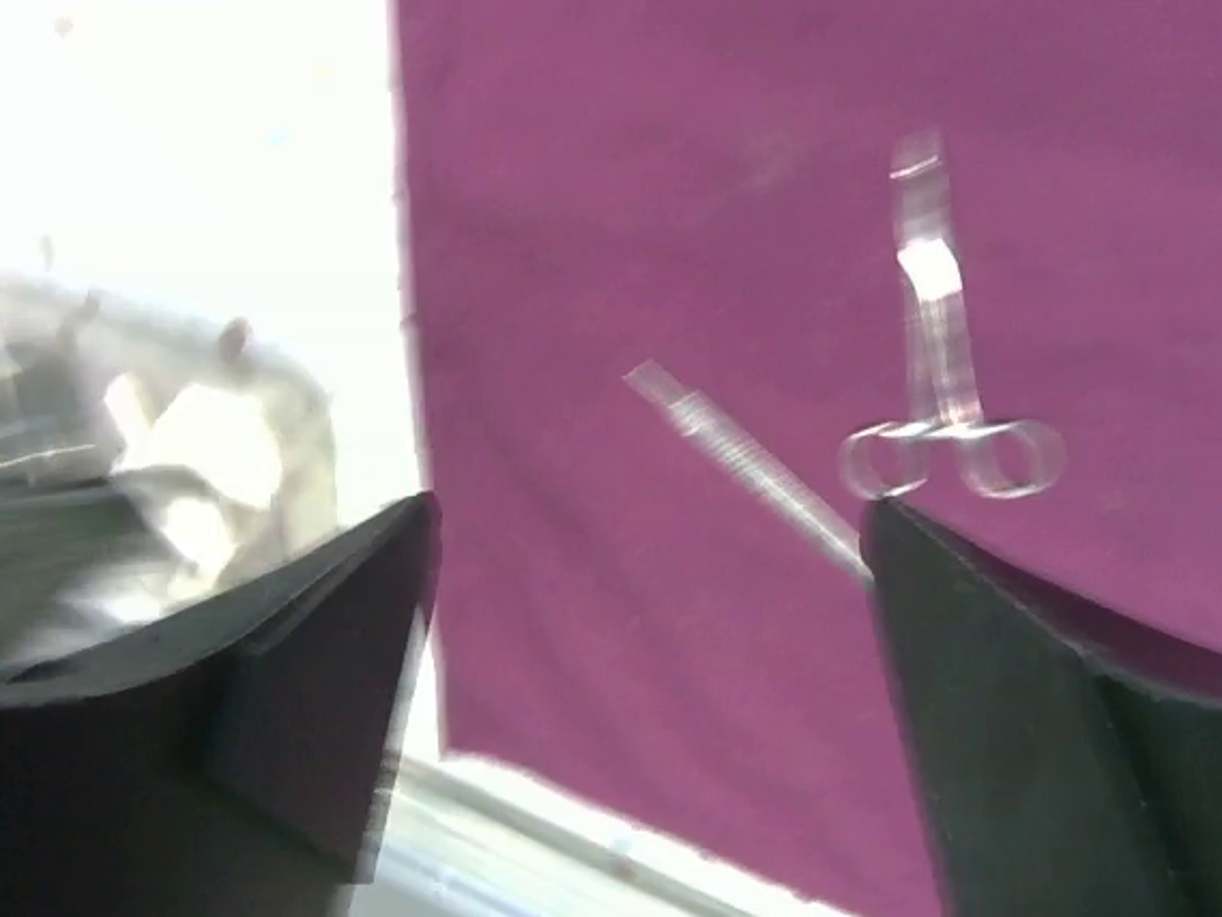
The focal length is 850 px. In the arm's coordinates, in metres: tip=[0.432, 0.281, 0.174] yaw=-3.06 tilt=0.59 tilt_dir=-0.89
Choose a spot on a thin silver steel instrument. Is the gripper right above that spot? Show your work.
Thin silver steel instrument: at (690, 411)
Spot straight below the gripper: (818, 298)
Offset right in the picture ≈ -0.046 m
Offset up in the picture ≈ -0.049 m
Picture right, in the arm's axes = (cos(yaw), sin(yaw)) = (cos(-3.06), sin(-3.06)) = (-0.997, -0.082)
Picture up, in the arm's axes = (-sin(yaw), cos(yaw)) = (0.082, -0.997)
Move = offset right × picture right + offset up × picture up = -0.046 × (-0.997, -0.082) + (-0.049) × (0.082, -0.997) = (0.042, 0.053) m
Target = tip + move = (0.432, 0.281) + (0.042, 0.053) = (0.474, 0.334) m
Length of the move = √(0.042² + 0.053²) = 0.068 m
Lined up (within 0.02 m)? 0.068 ≥ 0.02, so no
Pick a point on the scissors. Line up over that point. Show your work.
Scissors: at (943, 396)
Spot straight below the gripper: (818, 298)
Offset right in the picture ≈ 0.044 m
Offset up in the picture ≈ -0.030 m
Picture right, in the arm's axes = (cos(yaw), sin(yaw)) = (cos(-3.06), sin(-3.06)) = (-0.997, -0.082)
Picture up, in the arm's axes = (-sin(yaw), cos(yaw)) = (0.082, -0.997)
Move = offset right × picture right + offset up × picture up = 0.044 × (-0.997, -0.082) + (-0.030) × (0.082, -0.997) = (-0.046, 0.026) m
Target = tip + move = (0.432, 0.281) + (-0.046, 0.026) = (0.386, 0.307) m
Length of the move = √((-0.046)² + 0.026²) = 0.053 m
Lined up to begin with (within 0.02 m)? 0.053 ≥ 0.02, so no
